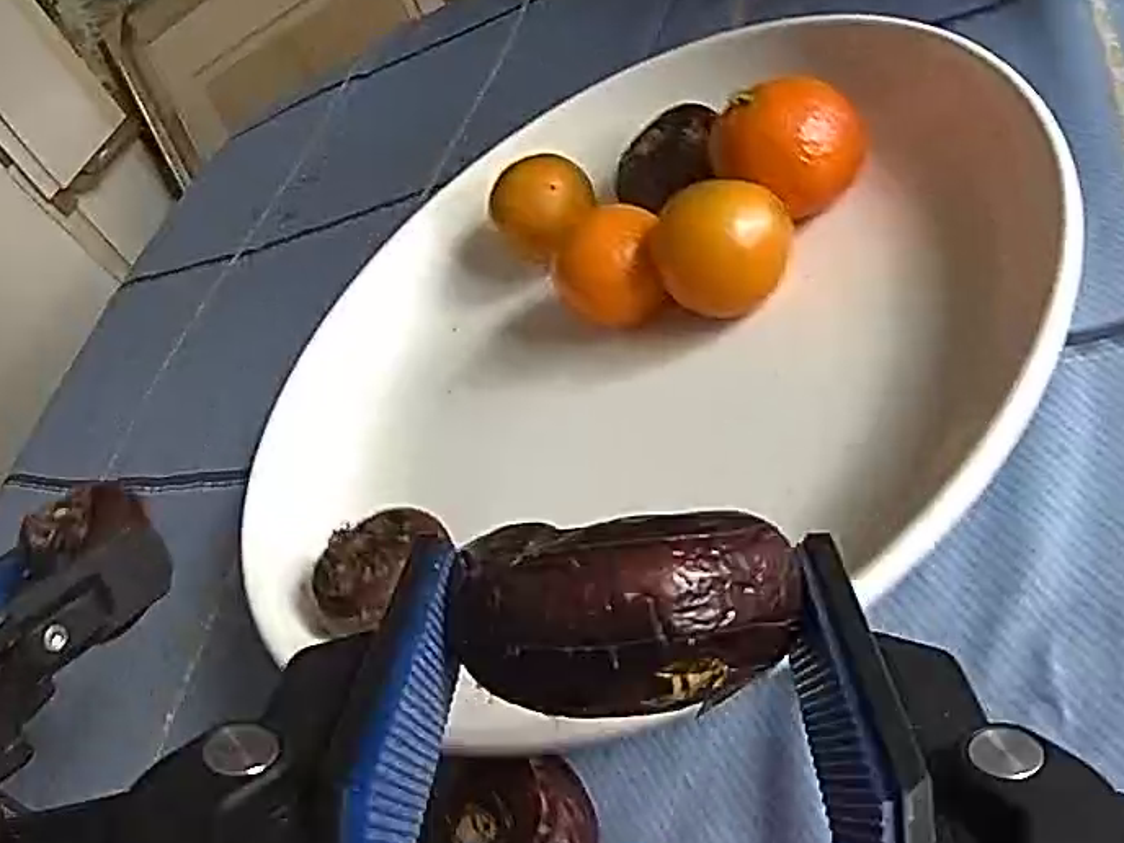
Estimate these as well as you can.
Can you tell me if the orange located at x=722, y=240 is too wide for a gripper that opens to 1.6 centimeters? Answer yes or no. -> yes
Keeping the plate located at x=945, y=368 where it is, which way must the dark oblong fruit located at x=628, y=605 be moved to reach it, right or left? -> right
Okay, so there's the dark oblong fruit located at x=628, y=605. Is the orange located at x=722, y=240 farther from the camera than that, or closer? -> farther
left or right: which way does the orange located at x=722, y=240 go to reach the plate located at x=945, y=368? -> right
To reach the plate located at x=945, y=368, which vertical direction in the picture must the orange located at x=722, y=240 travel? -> down
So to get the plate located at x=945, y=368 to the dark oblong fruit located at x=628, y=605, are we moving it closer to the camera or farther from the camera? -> closer
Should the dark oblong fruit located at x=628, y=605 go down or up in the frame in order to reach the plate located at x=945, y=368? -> up
